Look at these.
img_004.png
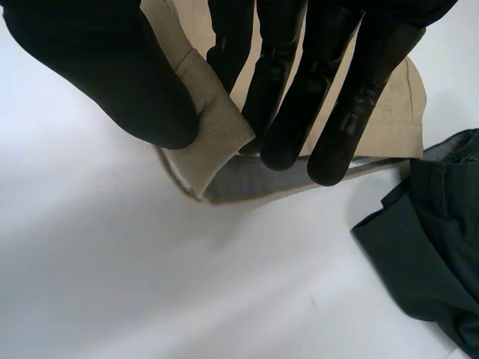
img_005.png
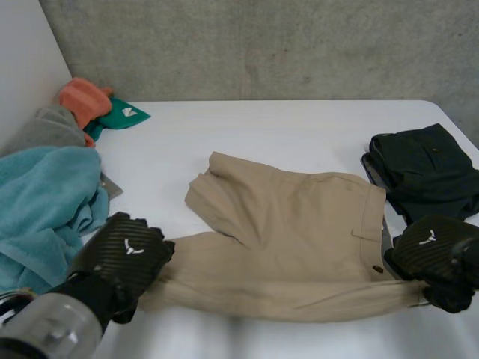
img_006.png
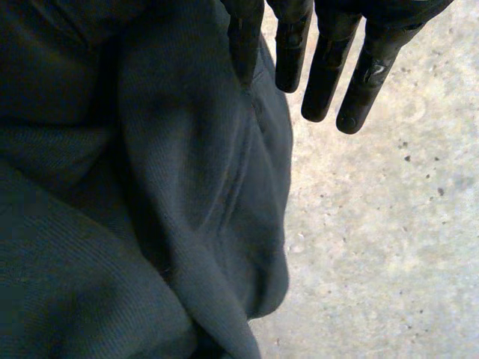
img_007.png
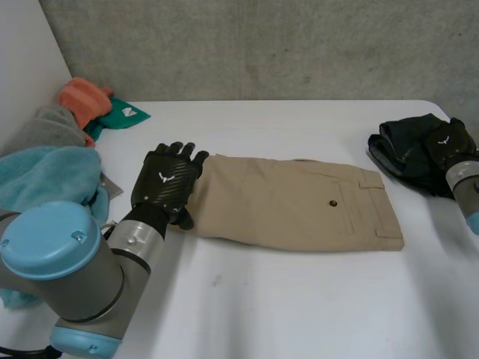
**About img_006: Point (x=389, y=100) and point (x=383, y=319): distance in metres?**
Point (x=383, y=319) lies at a distance from point (x=389, y=100) of about 0.397 m.

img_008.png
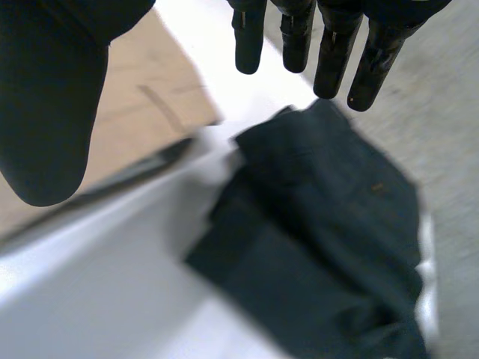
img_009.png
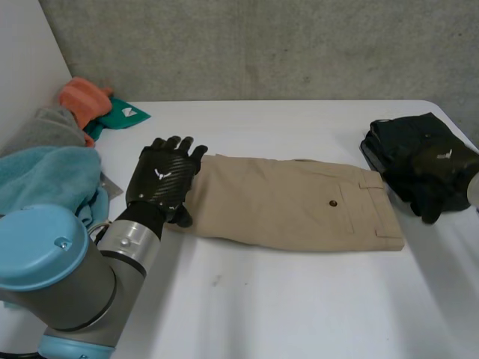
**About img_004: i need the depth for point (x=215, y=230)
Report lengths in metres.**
Point (x=215, y=230) lies at roughly 0.243 m from the camera.

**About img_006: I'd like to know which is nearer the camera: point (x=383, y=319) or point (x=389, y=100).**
Of point (x=383, y=319) and point (x=389, y=100), the camera is closer to point (x=389, y=100).

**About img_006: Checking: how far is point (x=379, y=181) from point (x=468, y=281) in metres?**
The estimated distance from point (x=468, y=281) to point (x=379, y=181) is 0.227 m.

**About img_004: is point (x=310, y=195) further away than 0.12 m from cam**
yes

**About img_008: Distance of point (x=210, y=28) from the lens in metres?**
Point (x=210, y=28) is at a depth of 0.484 m.

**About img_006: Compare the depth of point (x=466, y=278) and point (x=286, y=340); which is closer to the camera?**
Of point (x=466, y=278) and point (x=286, y=340), the shallower in depth is point (x=466, y=278).

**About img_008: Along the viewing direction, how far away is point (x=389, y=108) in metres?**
Along the camera's viewing axis, point (x=389, y=108) is 0.572 m out.

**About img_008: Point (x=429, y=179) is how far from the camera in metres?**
From where the picture was taken, point (x=429, y=179) is about 0.581 m away.

